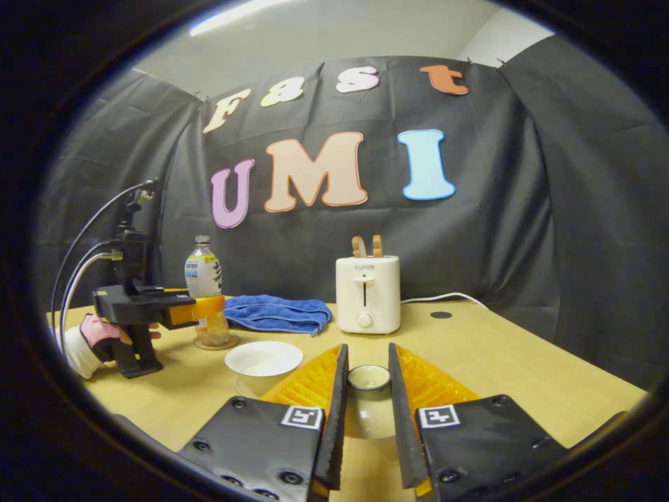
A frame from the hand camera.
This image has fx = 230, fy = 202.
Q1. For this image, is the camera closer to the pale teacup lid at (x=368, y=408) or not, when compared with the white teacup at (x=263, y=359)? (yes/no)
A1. yes

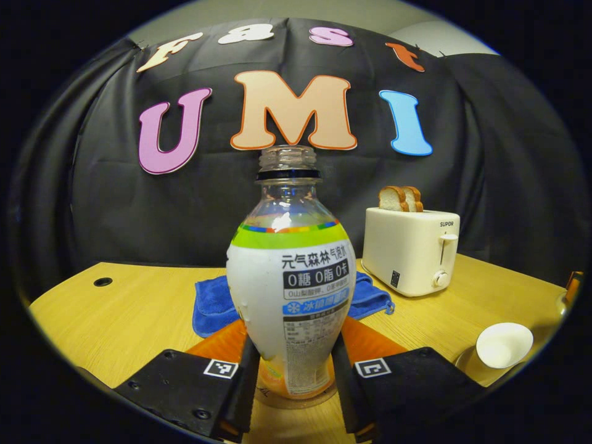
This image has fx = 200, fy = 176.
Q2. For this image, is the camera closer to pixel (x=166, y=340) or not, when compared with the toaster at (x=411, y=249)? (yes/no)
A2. yes

